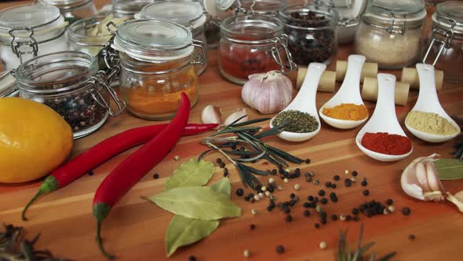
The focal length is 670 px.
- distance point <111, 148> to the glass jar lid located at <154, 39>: 90mm.
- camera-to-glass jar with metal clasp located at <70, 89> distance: 508mm.
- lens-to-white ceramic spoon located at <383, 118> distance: 540mm.
